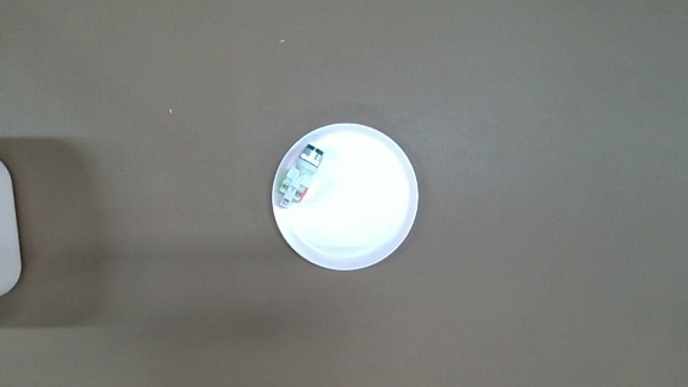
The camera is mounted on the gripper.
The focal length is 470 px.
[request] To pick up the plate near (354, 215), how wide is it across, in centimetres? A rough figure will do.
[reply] ~19 centimetres.
